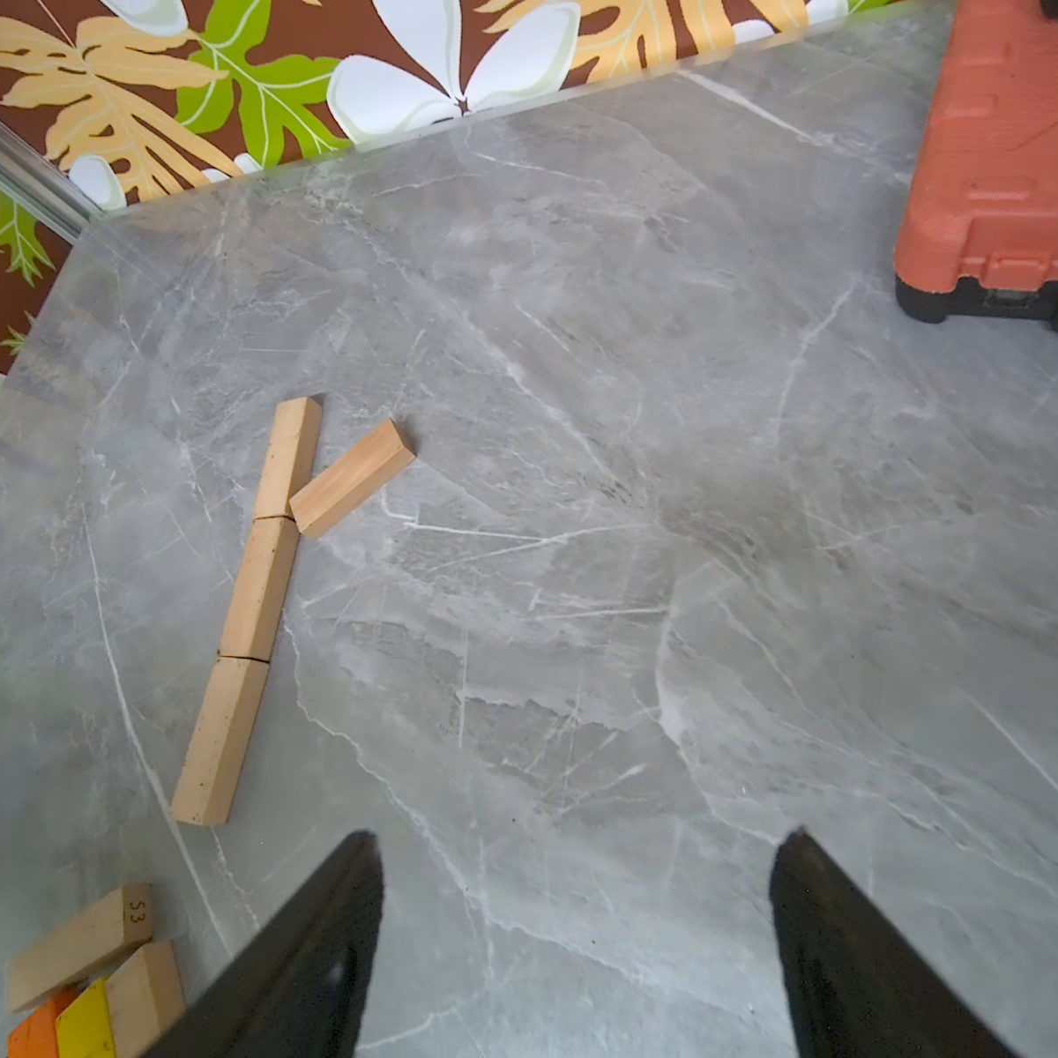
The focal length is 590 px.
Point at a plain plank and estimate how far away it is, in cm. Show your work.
Pixel: (367, 468)
Endpoints: (296, 523), (402, 439)
Span in pixels = √((402 − 296)² + (523 − 439)²) = 135 px
Actual span ≈ 7.6 cm
Distance = focal length × actual span / span in pixels = 590 × 7.6 / 135 = 33.2 cm
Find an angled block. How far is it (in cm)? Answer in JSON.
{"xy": [208, 780], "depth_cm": 29.6}
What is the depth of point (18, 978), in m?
0.296
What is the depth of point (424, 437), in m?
0.346
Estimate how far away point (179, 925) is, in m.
0.291
